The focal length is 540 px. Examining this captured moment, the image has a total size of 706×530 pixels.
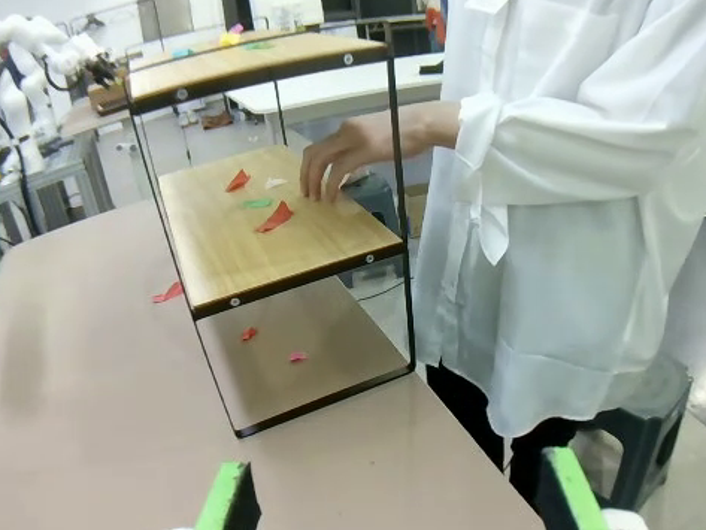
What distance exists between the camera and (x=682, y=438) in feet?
4.354

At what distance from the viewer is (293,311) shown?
70.8 cm

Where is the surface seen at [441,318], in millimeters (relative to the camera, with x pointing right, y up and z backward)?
(117, -71, -705)

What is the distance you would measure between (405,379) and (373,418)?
0.216 feet

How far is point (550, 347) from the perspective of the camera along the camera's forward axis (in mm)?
556

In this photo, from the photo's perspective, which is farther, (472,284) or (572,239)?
(472,284)

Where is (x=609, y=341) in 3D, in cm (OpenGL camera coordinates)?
(27.3, -7.7, -52.4)

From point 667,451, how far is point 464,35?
1.156 meters

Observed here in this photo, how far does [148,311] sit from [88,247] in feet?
1.107

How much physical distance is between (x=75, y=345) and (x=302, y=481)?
1.409 ft

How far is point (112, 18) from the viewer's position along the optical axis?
208.85 inches

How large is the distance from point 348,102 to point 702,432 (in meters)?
1.606

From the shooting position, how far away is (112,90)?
2.352 meters

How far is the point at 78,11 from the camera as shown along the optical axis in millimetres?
5035

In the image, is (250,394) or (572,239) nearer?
(572,239)

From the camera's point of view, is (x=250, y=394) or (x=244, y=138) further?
(x=244, y=138)

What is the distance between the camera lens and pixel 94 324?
2.424 ft

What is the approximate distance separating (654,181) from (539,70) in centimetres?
15.0

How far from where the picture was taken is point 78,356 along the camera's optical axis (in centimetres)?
67.3

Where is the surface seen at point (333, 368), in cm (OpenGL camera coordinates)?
(-2.2, -11.6, -59.9)

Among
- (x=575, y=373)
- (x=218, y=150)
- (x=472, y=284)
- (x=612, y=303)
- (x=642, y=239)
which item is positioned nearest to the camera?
(x=642, y=239)

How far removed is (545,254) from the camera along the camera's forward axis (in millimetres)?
520

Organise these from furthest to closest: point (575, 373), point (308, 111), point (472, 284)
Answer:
point (308, 111) > point (472, 284) > point (575, 373)
